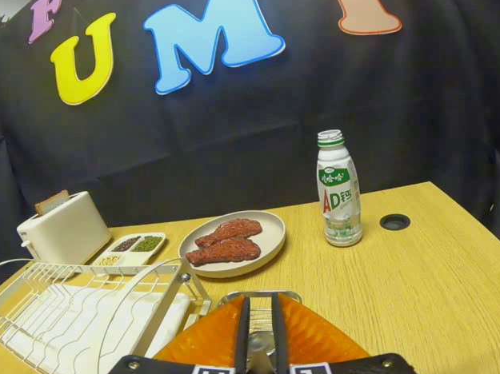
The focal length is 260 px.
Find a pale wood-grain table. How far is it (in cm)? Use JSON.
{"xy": [446, 310], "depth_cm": 20.4}
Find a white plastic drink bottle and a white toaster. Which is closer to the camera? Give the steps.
White plastic drink bottle: pixel (340, 191), depth: about 34.4 cm
White toaster: pixel (63, 236), depth: about 45.2 cm
Compare the depths: 34.4 < 45.2
Closer to the camera: white plastic drink bottle
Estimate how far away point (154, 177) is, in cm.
64.7
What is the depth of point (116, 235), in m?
0.660
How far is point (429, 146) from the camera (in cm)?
50.2
